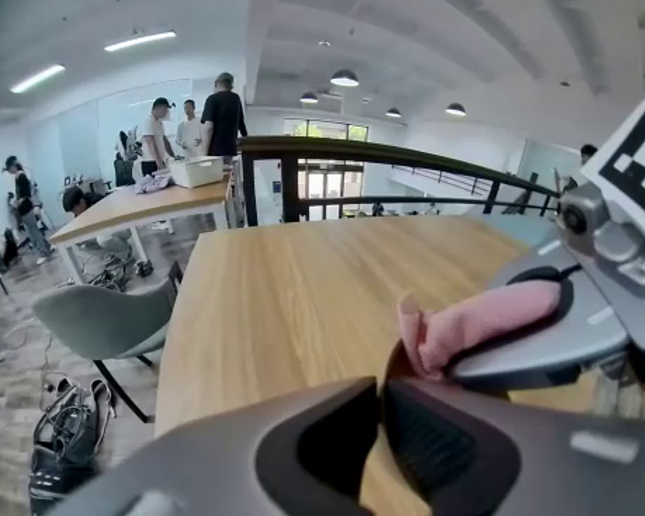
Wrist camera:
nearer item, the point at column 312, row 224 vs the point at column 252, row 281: the point at column 252, row 281
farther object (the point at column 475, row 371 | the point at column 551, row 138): the point at column 551, row 138
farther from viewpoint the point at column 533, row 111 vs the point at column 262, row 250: the point at column 533, row 111
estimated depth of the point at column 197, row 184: 47.2 inches
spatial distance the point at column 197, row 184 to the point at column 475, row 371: 57.9 inches
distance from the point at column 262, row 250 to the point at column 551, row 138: 275.4 inches
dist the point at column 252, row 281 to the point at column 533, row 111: 279.7 inches
